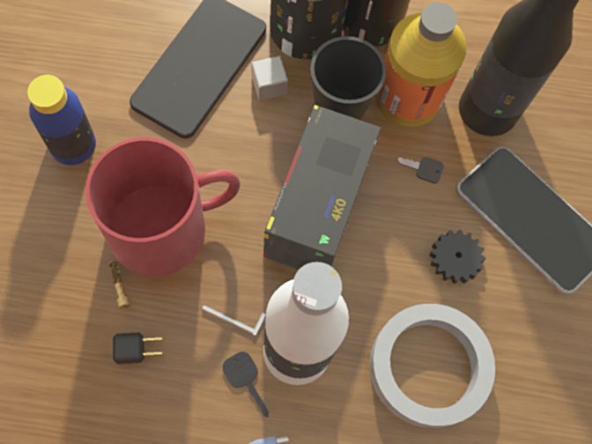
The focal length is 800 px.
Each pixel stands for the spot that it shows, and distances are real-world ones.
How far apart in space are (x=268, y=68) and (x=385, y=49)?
129 mm

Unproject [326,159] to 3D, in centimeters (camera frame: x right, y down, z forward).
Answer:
(2.6, -5.3, 68.6)

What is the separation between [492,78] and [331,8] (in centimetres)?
15.6

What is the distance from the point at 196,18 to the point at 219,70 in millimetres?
64

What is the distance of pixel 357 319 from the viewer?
72.0 centimetres

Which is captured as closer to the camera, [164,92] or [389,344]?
[389,344]

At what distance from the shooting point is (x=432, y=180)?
76.5 cm

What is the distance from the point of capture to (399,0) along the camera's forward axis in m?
0.737

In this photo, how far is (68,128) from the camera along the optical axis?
68.6cm

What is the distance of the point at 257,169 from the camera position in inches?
30.01

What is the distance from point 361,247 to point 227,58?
9.14 inches

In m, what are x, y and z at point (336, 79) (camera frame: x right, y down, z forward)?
(0.039, -0.138, 0.775)

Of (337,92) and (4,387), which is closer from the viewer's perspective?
(4,387)

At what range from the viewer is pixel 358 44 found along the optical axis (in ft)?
2.383

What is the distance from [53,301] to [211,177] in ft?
0.628

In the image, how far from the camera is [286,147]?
771 millimetres

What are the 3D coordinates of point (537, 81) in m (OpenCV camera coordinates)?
(0.206, -0.120, 0.687)

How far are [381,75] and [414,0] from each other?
15.9 cm

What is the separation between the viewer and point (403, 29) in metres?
0.698

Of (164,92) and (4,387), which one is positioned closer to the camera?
(4,387)

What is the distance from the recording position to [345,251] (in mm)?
740
